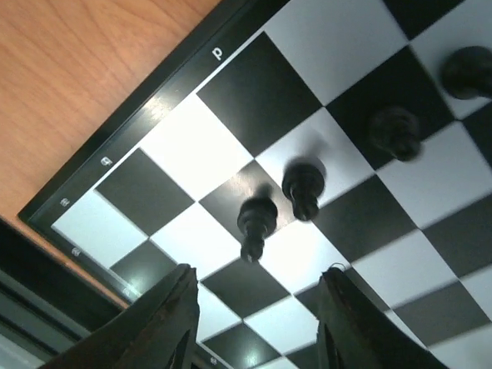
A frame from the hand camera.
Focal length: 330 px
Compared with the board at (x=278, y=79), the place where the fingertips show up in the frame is lower.
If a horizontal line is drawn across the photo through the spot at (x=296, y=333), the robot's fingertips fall above it.
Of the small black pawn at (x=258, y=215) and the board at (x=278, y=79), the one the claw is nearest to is the small black pawn.
